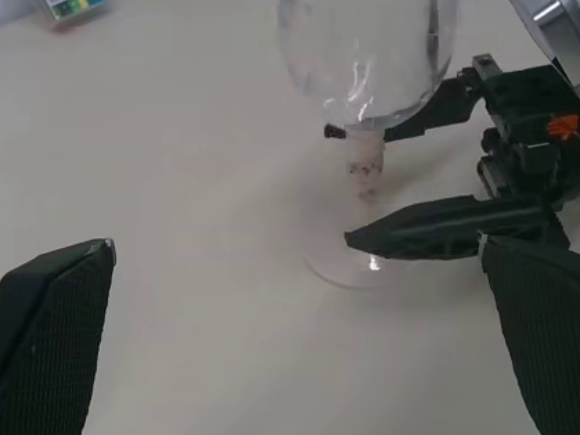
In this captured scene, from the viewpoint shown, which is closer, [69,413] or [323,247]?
[69,413]

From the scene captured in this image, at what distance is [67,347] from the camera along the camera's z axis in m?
0.076

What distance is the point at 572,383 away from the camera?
0.078m

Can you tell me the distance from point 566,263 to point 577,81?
14.6 cm

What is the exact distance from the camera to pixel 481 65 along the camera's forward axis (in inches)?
10.61

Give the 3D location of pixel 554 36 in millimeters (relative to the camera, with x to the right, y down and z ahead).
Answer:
(90, -62, 188)

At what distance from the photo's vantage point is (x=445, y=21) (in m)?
0.184

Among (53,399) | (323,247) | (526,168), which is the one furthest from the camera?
(323,247)

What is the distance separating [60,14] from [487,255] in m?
0.570

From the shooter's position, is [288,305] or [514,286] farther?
[288,305]

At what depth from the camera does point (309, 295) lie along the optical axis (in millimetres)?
292

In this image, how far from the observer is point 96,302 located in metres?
0.091

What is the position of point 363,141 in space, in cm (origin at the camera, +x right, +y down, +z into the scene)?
(3.1, -3.2, 23.2)

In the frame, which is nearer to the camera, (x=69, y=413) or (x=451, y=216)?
(x=69, y=413)

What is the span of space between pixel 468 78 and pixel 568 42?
0.286 feet

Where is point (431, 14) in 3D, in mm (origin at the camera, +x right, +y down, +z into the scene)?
(46, -67, 181)

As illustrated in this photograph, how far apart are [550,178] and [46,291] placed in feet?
0.689

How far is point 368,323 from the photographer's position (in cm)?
27.6

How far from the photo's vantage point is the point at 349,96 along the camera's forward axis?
0.660 feet

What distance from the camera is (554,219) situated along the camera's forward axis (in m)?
0.224

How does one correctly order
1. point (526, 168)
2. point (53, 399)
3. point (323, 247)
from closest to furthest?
1. point (53, 399)
2. point (526, 168)
3. point (323, 247)

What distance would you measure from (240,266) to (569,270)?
0.241 meters
